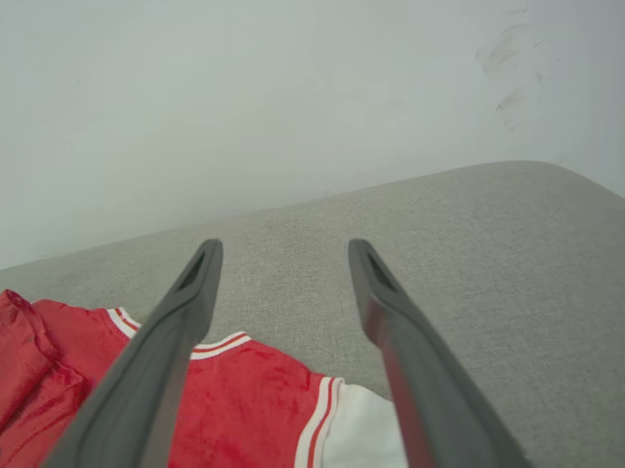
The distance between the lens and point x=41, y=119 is 22.6 in.
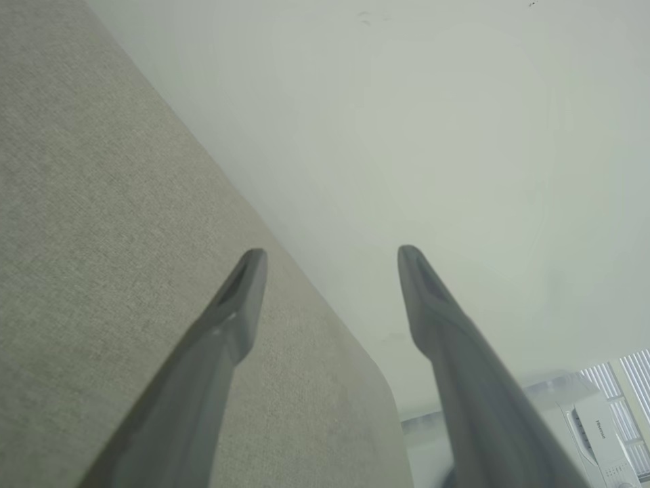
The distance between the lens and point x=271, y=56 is 20.7 in.
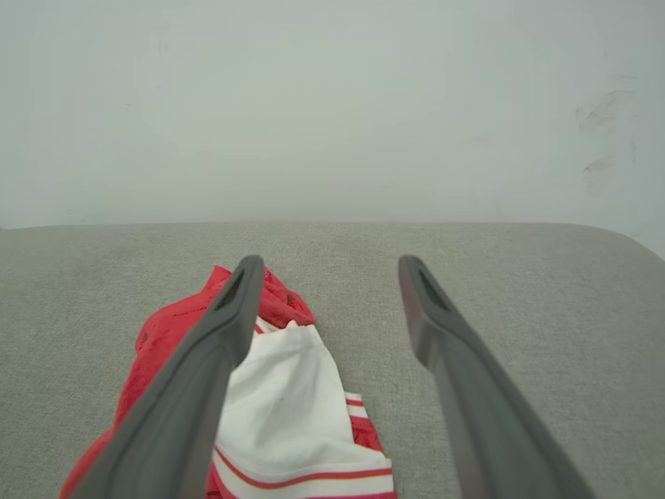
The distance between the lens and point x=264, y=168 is 26.7 in.
